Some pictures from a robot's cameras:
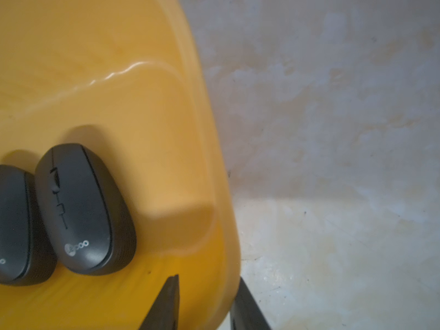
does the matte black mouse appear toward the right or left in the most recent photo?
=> left
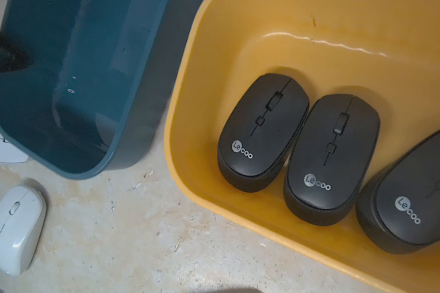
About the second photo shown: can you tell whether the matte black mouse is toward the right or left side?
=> right
